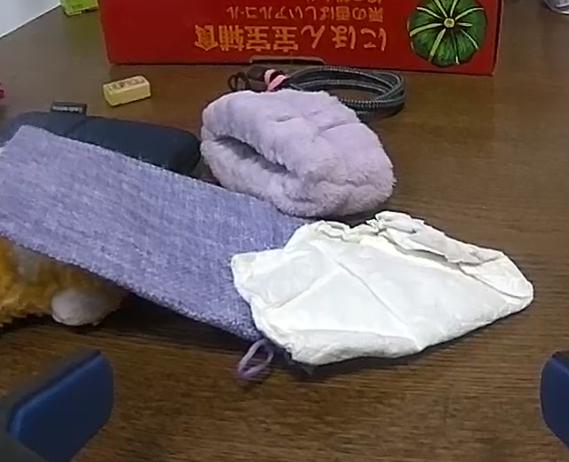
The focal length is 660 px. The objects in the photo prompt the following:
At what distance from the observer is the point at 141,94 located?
462 mm

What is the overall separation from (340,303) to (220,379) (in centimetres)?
5.0

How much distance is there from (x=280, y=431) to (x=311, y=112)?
162 millimetres

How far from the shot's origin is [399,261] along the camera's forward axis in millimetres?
253

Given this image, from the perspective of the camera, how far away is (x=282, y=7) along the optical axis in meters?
0.473

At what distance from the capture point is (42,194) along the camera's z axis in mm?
221

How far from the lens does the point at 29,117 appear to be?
1.234 feet

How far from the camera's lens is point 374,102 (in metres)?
0.397

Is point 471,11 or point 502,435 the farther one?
point 471,11

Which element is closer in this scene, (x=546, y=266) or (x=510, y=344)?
(x=510, y=344)

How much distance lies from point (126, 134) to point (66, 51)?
0.300m

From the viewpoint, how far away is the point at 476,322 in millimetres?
233

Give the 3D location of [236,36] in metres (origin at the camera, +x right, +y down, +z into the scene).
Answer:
(-0.038, -0.151, 0.496)

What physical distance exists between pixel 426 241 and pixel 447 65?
253mm

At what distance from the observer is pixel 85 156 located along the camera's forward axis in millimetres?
257

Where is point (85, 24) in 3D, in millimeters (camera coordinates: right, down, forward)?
(-223, -226, 682)

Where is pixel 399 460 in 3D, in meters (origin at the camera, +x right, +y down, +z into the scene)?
(0.035, 0.072, 0.194)

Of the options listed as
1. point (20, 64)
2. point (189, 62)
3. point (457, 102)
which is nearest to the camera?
point (457, 102)

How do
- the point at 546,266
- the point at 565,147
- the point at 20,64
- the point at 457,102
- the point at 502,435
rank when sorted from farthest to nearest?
1. the point at 20,64
2. the point at 457,102
3. the point at 565,147
4. the point at 546,266
5. the point at 502,435

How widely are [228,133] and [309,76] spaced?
151 millimetres

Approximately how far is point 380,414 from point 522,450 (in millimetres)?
48

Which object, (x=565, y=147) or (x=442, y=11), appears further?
(x=442, y=11)

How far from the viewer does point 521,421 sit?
202mm
